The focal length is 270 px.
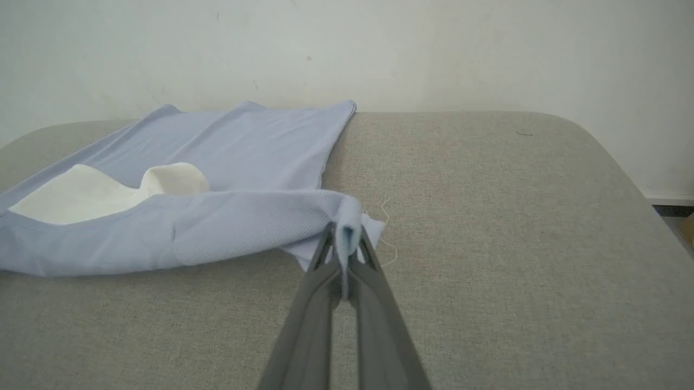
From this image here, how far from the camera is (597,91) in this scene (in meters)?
0.467

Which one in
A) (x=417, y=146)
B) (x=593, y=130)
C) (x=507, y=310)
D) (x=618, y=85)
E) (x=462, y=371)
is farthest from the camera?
(x=593, y=130)

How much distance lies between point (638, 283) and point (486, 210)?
0.126 m

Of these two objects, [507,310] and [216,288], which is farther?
[216,288]

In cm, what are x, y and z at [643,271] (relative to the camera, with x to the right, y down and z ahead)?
(24.7, 6.4, 20.8)

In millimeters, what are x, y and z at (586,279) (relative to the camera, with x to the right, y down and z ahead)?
(191, 68, 204)

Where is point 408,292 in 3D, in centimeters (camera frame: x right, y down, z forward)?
(4.9, 7.7, 20.8)

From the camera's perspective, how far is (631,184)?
0.285 metres

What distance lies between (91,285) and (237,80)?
1.478ft

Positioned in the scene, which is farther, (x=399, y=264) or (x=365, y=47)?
(x=365, y=47)

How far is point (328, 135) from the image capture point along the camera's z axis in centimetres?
35.8

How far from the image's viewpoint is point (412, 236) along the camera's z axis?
24.1 cm

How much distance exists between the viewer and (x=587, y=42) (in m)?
0.412

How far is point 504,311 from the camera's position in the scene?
7.63 inches

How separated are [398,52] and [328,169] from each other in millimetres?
293

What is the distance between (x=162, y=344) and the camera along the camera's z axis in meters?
0.198

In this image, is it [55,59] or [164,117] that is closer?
[164,117]

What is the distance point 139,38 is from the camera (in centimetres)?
50.9

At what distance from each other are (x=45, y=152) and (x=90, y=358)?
16.40 inches

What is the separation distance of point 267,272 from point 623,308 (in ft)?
0.908

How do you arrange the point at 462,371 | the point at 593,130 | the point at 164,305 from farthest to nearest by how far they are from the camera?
the point at 593,130
the point at 164,305
the point at 462,371

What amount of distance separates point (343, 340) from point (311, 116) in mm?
326

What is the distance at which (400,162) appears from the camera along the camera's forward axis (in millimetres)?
316
